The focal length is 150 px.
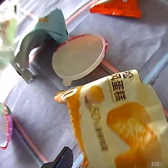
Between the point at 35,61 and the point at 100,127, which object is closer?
the point at 100,127

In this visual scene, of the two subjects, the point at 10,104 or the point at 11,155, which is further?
the point at 10,104

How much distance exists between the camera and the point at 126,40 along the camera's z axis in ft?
0.636

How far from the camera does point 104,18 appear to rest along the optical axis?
22.0 centimetres

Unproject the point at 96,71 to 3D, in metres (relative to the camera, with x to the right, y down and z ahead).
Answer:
(0.015, -0.016, 0.193)

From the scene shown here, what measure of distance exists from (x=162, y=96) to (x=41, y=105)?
0.523 ft

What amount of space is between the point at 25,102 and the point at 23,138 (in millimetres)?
53

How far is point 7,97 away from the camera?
0.777ft

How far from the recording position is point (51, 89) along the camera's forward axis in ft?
0.678

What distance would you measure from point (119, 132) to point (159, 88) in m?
0.081

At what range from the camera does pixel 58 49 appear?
0.619 ft

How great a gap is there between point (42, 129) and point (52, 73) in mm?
80

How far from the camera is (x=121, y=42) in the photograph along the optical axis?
19.6 centimetres

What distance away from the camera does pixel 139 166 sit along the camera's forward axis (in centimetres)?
10.5

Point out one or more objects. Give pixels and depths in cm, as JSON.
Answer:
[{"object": "curled pale blue-green wrapper", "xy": [41, 37], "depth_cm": 20.5}, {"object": "yellow-and-white snack wrapper", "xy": [126, 127], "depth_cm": 11.9}]

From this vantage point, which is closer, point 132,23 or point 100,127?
point 100,127

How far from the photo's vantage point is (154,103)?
0.413 ft

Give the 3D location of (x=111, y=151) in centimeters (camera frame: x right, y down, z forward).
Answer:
(2.1, 5.5, 11.2)
